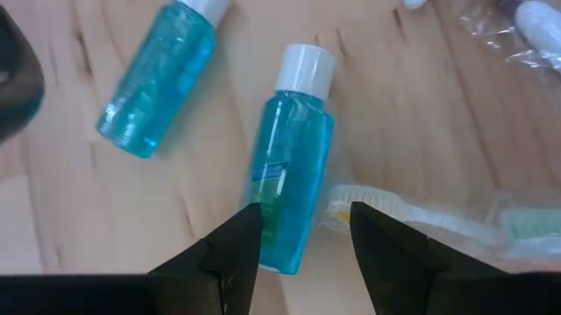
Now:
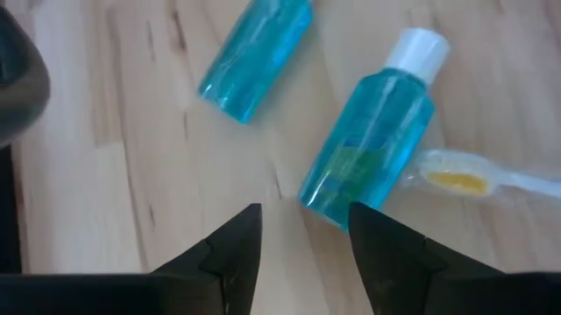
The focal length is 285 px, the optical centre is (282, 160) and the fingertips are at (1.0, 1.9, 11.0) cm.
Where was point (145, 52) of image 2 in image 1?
[49, 78]
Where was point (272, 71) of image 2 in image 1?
[177, 100]
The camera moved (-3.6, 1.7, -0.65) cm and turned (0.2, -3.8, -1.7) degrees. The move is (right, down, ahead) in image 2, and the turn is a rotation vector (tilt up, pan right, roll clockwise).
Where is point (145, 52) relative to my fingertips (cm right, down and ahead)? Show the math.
Same point in image 1: (49, 78)
Lens distortion: small
With the camera's turn undone = (49, 78) rotated by (-0.2, 3.8, 1.7) degrees = (81, 77)
Disparity in x = 81 - 145 = -64 px
Pixels from centre = 81 - 282 = -201 px
Depth = (focal length * move right - pixels from centre * move ahead) / disparity = (285 * (-3.6) - (-201) * (-0.65)) / (-64) = (-1026 - 130.65) / (-64) = -1156.65 / (-64) = 18.1 cm
Right of the camera: about -8.8 cm
Down from the camera: about -7.0 cm
From the fingertips = (right, down, depth) - fingertips = (-8.8, -7.0, 18.1) - (1.0, 1.9, 11.0) = (-9.8, -8.9, 7.1) cm
Would closing now pinch that exact spot? no
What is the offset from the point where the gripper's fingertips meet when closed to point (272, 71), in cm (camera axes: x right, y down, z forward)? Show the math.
Same point in image 1: (177, 100)
Lens distortion: small
With the camera's turn undone = (177, 100) rotated by (-0.2, 3.8, 1.7) degrees = (200, 100)
Disparity in x = 200 - 272 = -72 px
Pixels from centre = 200 - 282 = -82 px
Depth = (focal length * move right - pixels from centre * move ahead) / disparity = (285 * (-3.6) - (-82) * (-0.65)) / (-72) = (-1026 - 53.3) / (-72) = -1079.3 / (-72) = 15.0 cm
Right of the camera = (x - centre x) * depth / focal length = (272 - 282) * 15.0 / 285 = -0.5 cm
Down from the camera = (y - centre y) * depth / focal length = (71 - 160) * 15.0 / 285 = -4.7 cm
From the fingertips = (right, down, depth) - fingertips = (-0.5, -4.7, 15.0) - (1.0, 1.9, 11.0) = (-1.5, -6.6, 4.0) cm
Would closing now pinch that exact spot? no
